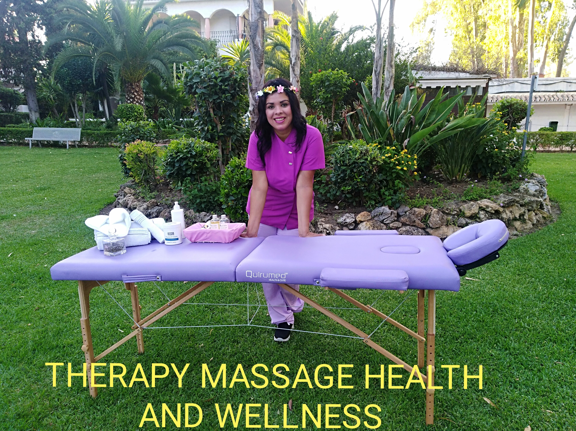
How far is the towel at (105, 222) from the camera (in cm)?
238.0
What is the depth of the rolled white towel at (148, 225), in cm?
239.5
